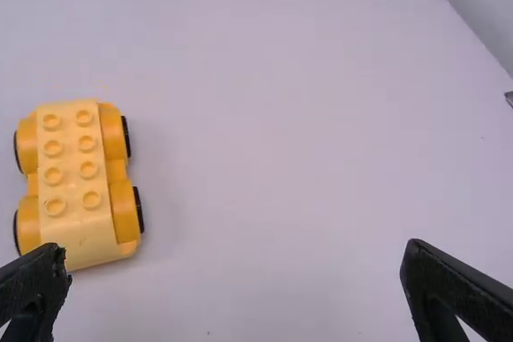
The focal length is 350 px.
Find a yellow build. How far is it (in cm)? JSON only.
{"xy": [80, 205], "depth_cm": 16.3}
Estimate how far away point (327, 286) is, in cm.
20.7
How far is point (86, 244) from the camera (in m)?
0.161
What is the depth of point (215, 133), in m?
0.246
